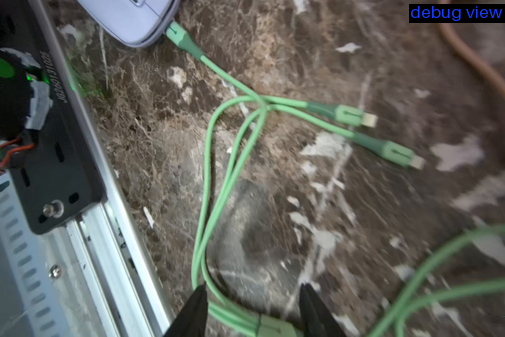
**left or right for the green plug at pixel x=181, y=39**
left

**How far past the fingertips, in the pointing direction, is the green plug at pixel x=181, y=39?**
approx. 0.093 m

